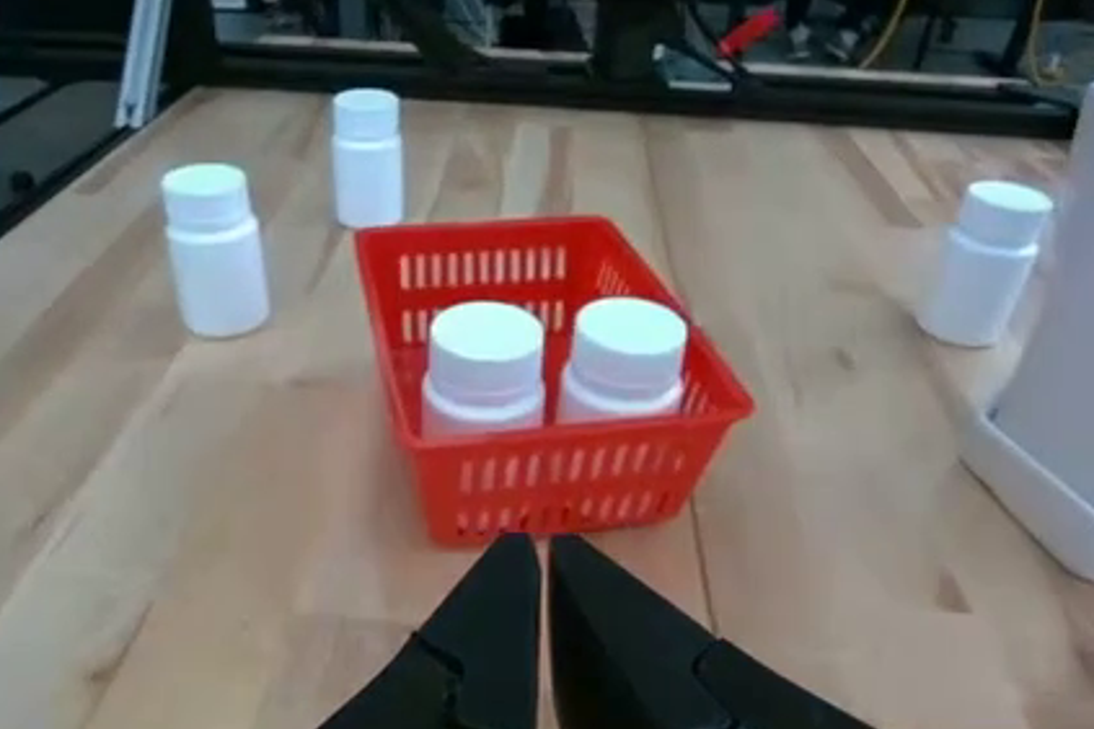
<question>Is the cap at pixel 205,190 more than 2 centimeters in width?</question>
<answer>Yes.</answer>
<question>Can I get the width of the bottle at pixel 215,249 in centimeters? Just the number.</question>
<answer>3.8</answer>
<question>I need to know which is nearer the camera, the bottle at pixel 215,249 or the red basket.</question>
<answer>red basket</answer>
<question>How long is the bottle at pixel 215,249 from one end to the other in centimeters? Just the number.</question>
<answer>7.6</answer>
